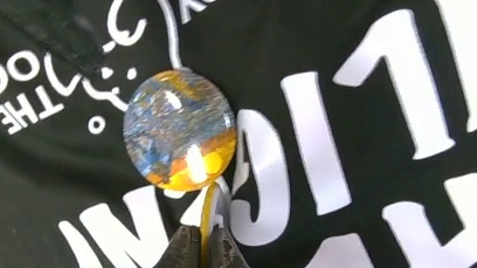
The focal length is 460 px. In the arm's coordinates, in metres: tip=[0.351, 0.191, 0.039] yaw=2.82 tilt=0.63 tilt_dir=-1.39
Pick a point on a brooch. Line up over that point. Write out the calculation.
Brooch: at (179, 145)
Where the gripper would land: (222, 216)
Error right in the image ~ -0.016 m
Error up in the image ~ 0.024 m
Image right, in the arm's axes = (cos(yaw), sin(yaw)) = (cos(2.82), sin(2.82)) = (-0.949, 0.316)
Image up, in the arm's axes = (-sin(yaw), cos(yaw)) = (-0.316, -0.949)
Move = error right * image right + error up * image up = -0.016 * (-0.949, 0.316) + 0.024 * (-0.316, -0.949) = (0.008, -0.028) m
Goal = tip + move = (0.351, 0.191) + (0.008, -0.028) = (0.359, 0.163) m
Length of the move = sqrt(0.008**2 + (-0.028)**2) = 0.029 m
Lined up to begin with (within 0.02 m)? 0.029 >= 0.02, so no
